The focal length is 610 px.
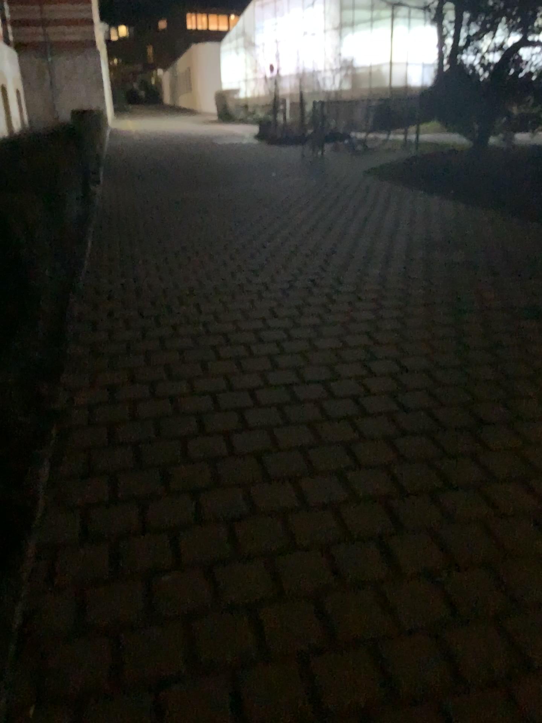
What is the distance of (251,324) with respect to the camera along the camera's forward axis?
400 cm

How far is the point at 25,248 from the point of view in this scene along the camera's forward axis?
3330 mm

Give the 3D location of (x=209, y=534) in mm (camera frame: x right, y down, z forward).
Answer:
(-214, 633, 2127)

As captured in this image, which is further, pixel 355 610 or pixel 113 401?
pixel 113 401

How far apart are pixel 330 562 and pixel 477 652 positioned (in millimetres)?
510

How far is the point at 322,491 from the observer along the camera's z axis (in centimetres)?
236

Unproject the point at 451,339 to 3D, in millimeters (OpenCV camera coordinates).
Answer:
(1130, -91, 3764)

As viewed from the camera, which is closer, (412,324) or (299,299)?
(412,324)

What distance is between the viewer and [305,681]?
1.60m

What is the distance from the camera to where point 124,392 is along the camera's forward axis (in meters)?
3.09

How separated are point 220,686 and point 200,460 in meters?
1.07

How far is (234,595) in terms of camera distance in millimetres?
1862

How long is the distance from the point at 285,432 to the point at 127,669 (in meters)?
1.32

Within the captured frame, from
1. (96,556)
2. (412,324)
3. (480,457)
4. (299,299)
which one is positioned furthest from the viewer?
(299,299)

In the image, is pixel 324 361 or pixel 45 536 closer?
pixel 45 536

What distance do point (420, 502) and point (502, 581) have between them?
430mm

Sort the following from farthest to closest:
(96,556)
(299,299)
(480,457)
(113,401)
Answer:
(299,299)
(113,401)
(480,457)
(96,556)

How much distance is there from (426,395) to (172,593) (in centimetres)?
173

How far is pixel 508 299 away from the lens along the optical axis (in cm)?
451

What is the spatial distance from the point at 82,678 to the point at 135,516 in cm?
66

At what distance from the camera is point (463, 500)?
7.60 ft

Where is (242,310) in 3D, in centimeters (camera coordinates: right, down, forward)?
(-19, -30, 424)

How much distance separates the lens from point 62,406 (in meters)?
2.93
